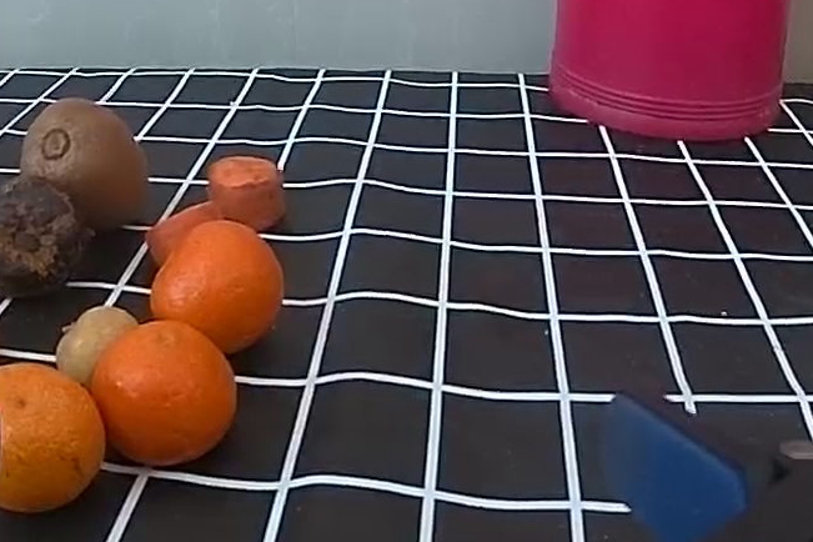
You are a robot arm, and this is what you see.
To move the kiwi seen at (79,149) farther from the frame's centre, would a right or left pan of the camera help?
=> Right.
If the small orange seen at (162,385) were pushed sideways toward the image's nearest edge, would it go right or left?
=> Left.
